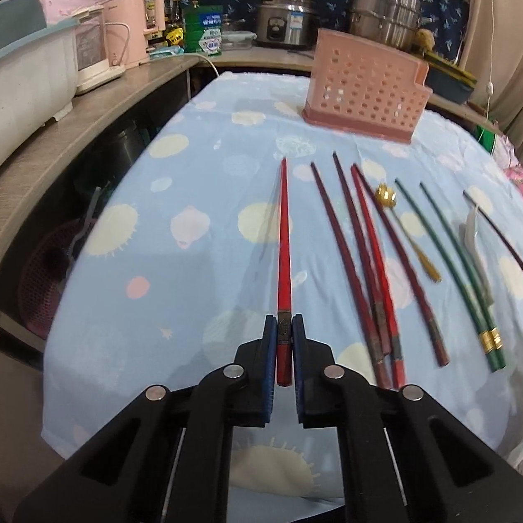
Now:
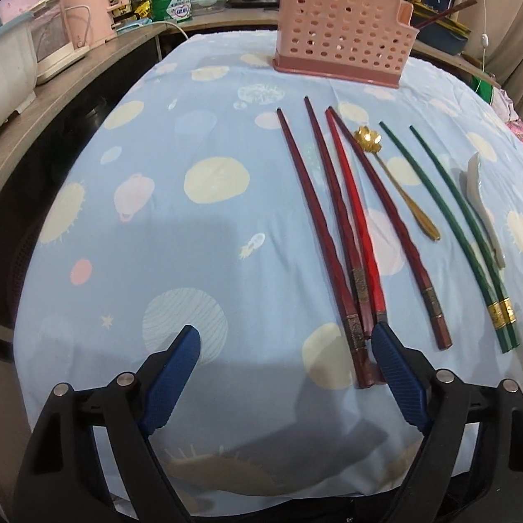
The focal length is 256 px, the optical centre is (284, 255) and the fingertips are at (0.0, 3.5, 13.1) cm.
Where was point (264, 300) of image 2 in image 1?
[308, 323]
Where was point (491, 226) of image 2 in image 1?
[483, 270]
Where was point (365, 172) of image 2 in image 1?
[383, 225]
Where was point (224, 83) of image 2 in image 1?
[262, 130]
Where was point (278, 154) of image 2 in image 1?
[313, 204]
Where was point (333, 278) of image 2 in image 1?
[360, 309]
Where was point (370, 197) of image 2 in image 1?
[387, 246]
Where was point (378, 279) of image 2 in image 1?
[393, 311]
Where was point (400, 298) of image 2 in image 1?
[409, 326]
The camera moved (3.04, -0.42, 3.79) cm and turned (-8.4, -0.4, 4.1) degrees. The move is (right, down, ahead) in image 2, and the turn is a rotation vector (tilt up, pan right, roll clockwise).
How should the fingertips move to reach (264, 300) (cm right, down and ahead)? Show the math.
In image 1: (308, 323)
Lens distortion: small
Without the rotation = (308, 323) rotated by (8.4, 0.4, -4.1) degrees = (312, 282)
Parallax in x = 312 − 264 = 48 px
Pixels from centre = 312 − 284 = 28 px
Depth = (focal length × move right − pixels from centre × move ahead) ÷ parallax = (256 × 3.04 − 28 × 3.79) ÷ 48 = (778.24 − 106.12) ÷ 48 = 672.12 ÷ 48 = 14.0 cm
Right of the camera = (x − centre x) × depth ÷ focal length = (264 − 284) × 14.0 ÷ 256 = -1.1 cm
Down from the camera = (y − centre y) × depth ÷ focal length = (300 − 255) × 14.0 ÷ 256 = 2.5 cm
From the fingertips = (right, down, depth) − fingertips = (-1.1, 2.5, 14.0) − (0.0, 3.5, 13.1) = (-1.1, -1.0, 0.9) cm
Between the fingers? maybe
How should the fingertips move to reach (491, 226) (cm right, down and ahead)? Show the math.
In image 1: (483, 270)
Lens distortion: too large to triangulate
Depth ≈ 16.7 cm
Right of the camera ≈ 18.1 cm
Down from the camera ≈ -2.5 cm
From the fingertips = (right, down, depth) − fingertips = (18.1, -2.5, 16.7) − (0.0, 3.5, 13.1) = (18.1, -6.0, 3.6) cm
Between the fingers? no
